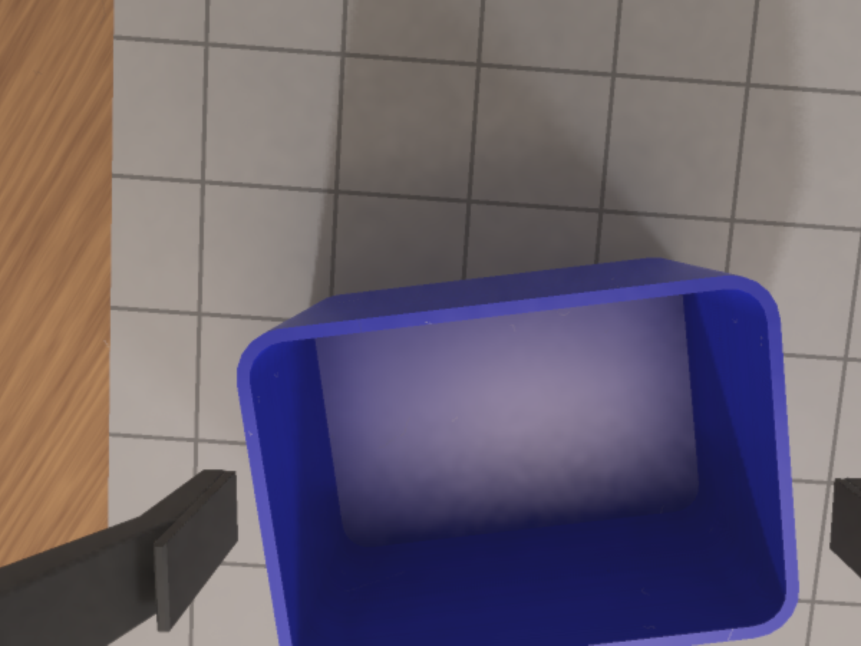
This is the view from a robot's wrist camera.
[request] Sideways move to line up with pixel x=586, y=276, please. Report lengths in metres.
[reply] 0.020 metres right
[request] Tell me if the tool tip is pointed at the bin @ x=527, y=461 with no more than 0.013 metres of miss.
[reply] no
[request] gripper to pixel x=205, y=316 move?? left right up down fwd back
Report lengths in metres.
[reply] 0.101 metres left, 0.020 metres up and 0.111 metres forward
